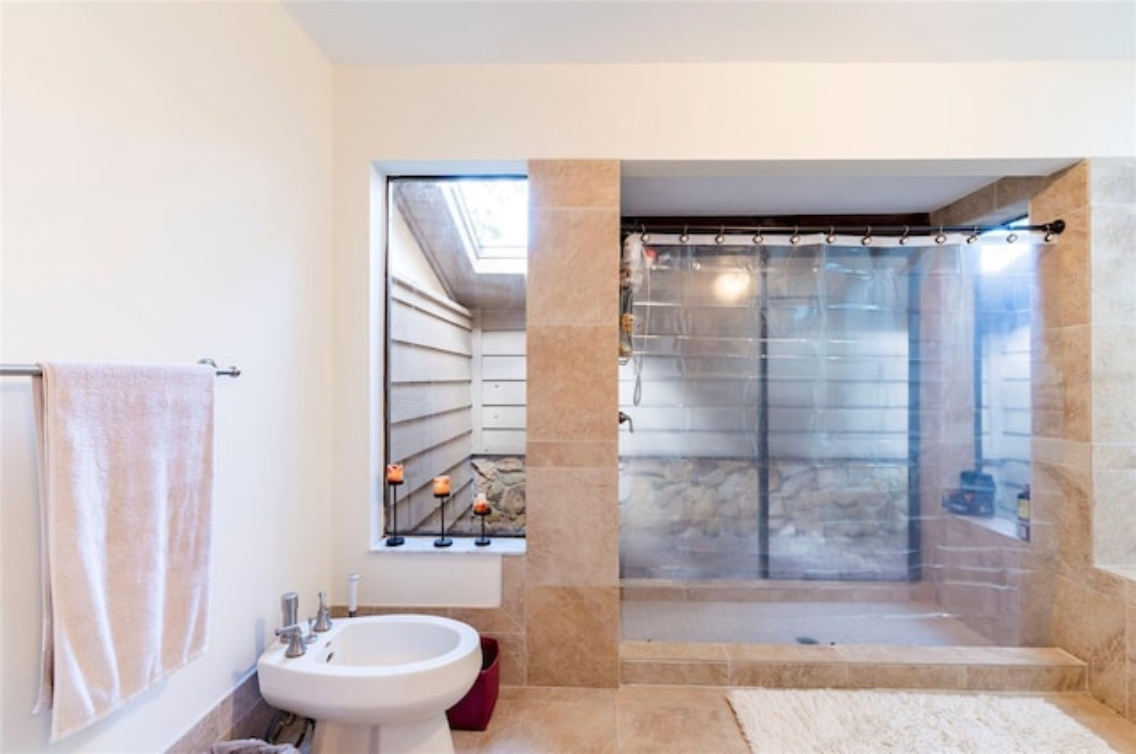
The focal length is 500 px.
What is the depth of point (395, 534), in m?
1.99
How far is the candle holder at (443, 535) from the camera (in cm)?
198.4
